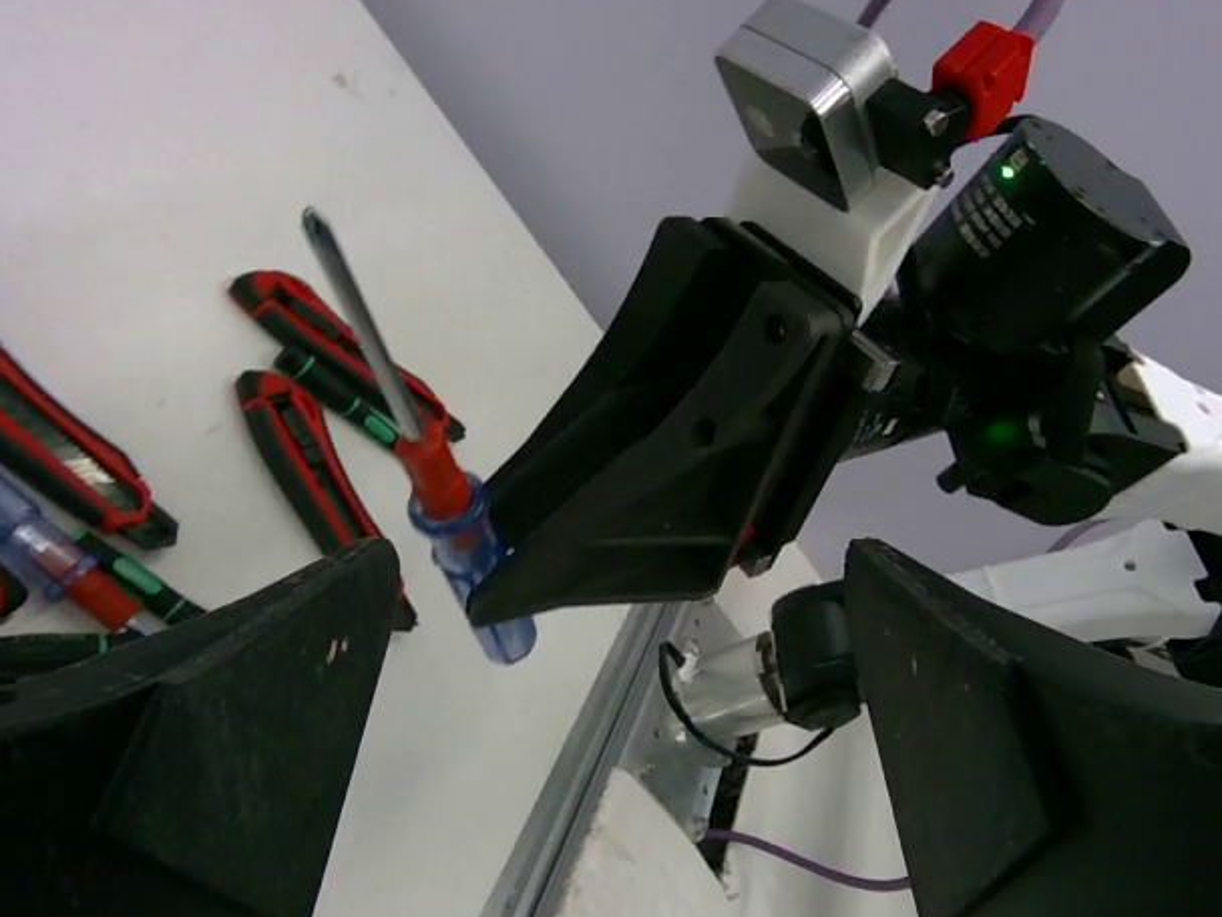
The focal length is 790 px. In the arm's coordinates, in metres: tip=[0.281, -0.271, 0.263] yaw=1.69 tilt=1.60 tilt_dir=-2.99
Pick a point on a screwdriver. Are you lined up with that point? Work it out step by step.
Screwdriver: at (449, 497)
Spot straight below the gripper: (77, 838)
Error right in the image ≈ -0.006 m (measured parallel to the ground, though from here the point appears right of the landing spot)
Error up in the image ≈ 0.041 m
Image right, in the arm's axes = (cos(yaw), sin(yaw)) = (cos(1.69), sin(1.69)) = (-0.119, 0.993)
Image up, in the arm's axes = (-sin(yaw), cos(yaw)) = (-0.993, -0.119)
Move = error right * image right + error up * image up = -0.006 * (-0.119, 0.993) + 0.041 * (-0.993, -0.119) = (-0.040, -0.011) m
Target = tip + move = (0.281, -0.271) + (-0.040, -0.011) = (0.241, -0.282) m
Distance to move = sqrt((-0.040)^2 + (-0.011)^2) = 0.041 m
Lined up (within 0.02 m)? 0.041 >= 0.02, so no
